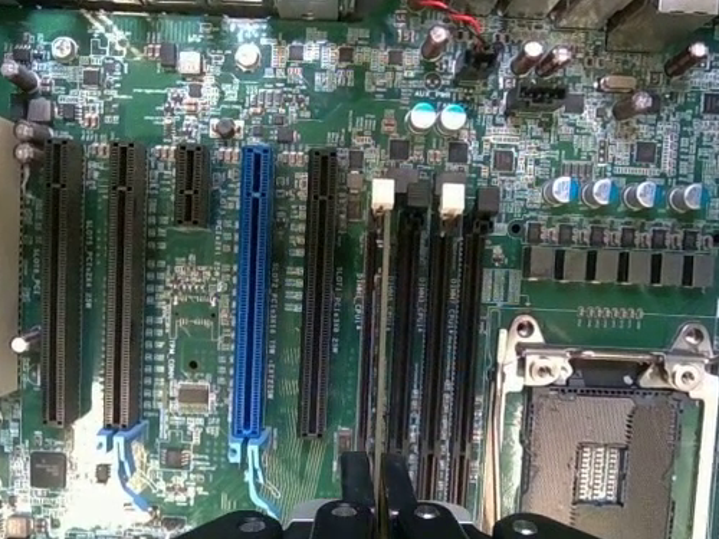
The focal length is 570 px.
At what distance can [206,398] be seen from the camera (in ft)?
0.596

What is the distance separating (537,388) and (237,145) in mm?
125

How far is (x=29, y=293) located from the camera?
0.178 m

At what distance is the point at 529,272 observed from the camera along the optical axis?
183mm

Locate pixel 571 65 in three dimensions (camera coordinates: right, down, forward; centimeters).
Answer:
(6.8, -6.5, 18.7)

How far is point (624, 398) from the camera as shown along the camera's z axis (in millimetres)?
187

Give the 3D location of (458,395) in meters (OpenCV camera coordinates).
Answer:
(0.032, 0.041, 0.184)

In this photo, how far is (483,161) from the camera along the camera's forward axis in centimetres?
18.6

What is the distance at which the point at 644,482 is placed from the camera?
188 millimetres

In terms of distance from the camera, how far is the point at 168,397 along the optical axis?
7.15 inches

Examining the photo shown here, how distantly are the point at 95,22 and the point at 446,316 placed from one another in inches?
5.77

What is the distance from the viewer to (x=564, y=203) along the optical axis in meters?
0.180

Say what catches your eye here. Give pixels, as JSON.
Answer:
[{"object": "ram", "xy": [381, 375]}]

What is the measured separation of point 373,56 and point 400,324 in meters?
0.086

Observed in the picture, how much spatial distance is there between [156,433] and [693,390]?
177mm
